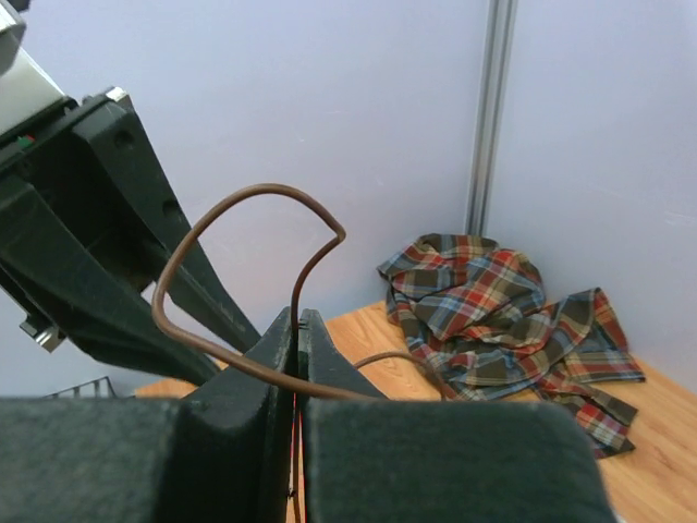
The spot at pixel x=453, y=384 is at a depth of 68cm.
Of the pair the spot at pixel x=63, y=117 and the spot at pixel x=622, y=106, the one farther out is the spot at pixel x=622, y=106.
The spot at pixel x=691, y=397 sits 67cm from the camera.
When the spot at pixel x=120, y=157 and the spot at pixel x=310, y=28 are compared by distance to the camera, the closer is the spot at pixel x=120, y=157.
